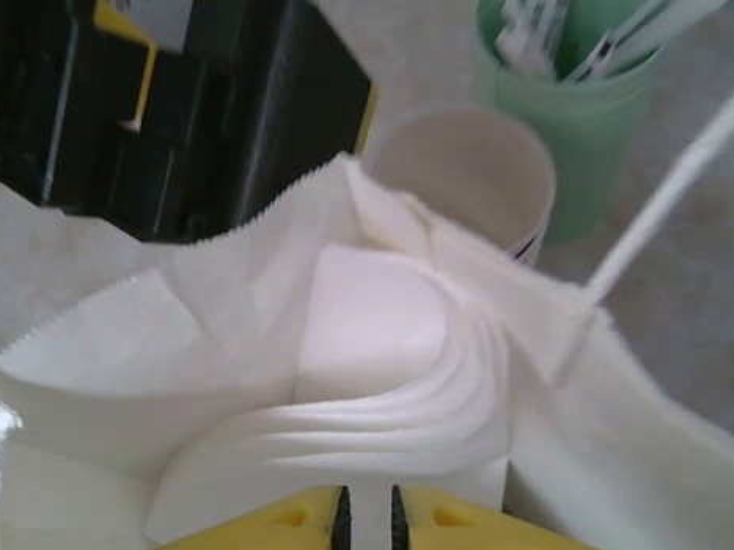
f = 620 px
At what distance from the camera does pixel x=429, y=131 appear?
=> Approximately 31.2 centimetres
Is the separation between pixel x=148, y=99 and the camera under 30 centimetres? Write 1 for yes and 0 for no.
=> 1
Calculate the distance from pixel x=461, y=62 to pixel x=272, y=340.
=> Approximately 40.8 centimetres
